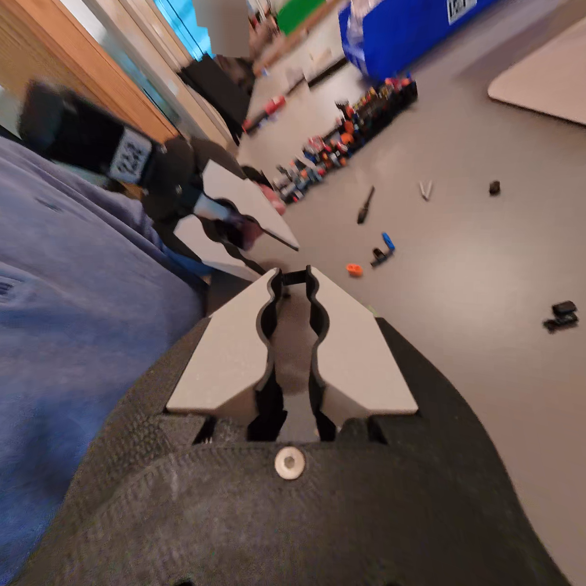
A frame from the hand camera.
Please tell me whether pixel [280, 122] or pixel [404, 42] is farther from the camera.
pixel [280, 122]

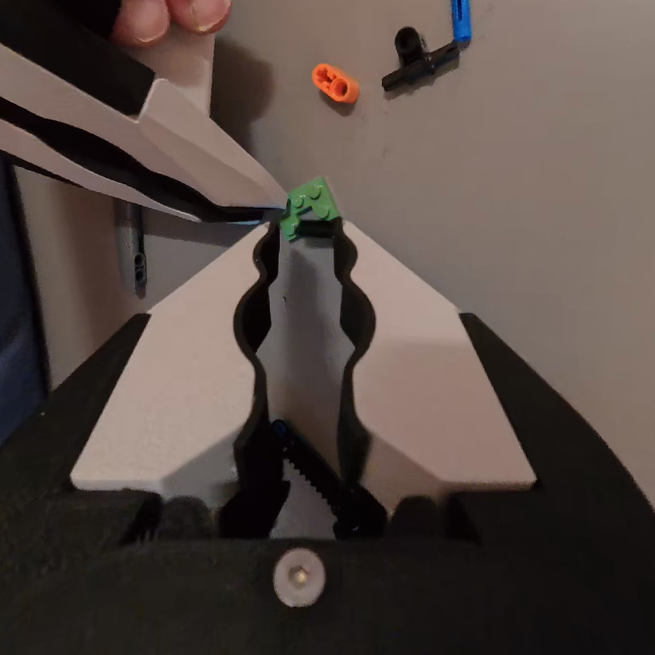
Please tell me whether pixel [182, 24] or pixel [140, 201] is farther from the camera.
pixel [140, 201]

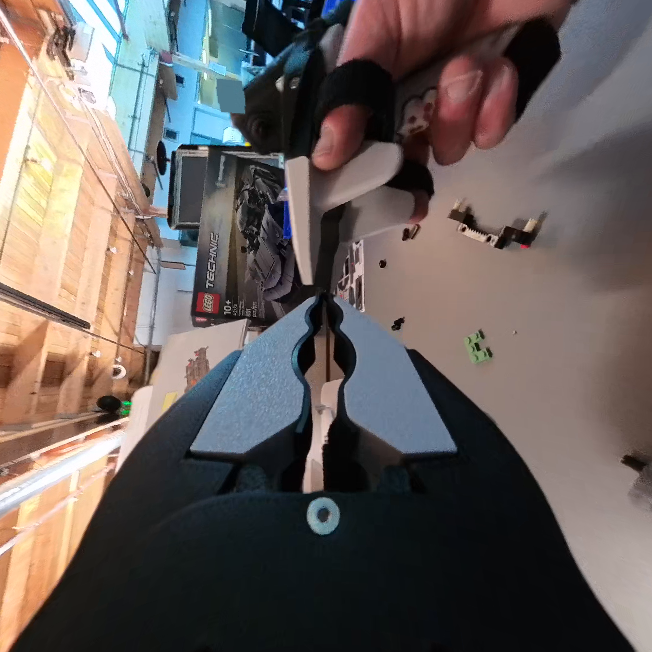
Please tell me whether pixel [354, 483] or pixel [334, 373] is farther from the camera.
pixel [334, 373]

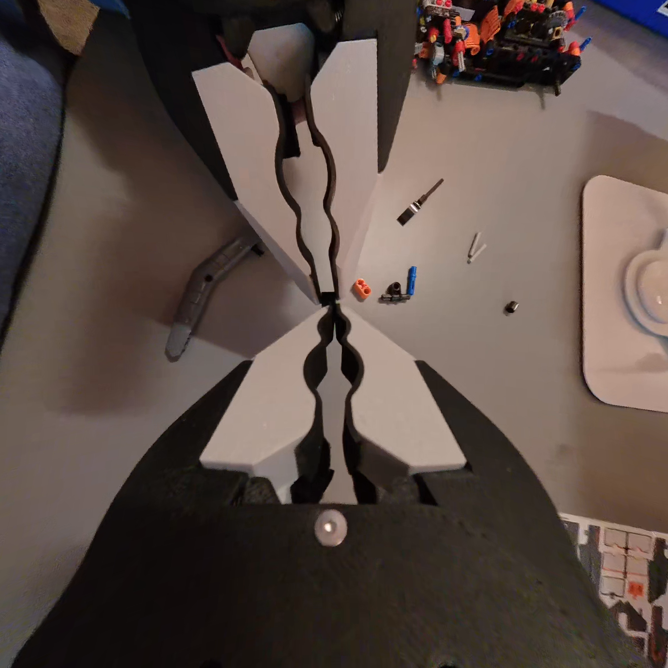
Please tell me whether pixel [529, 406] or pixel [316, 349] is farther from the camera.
pixel [529, 406]

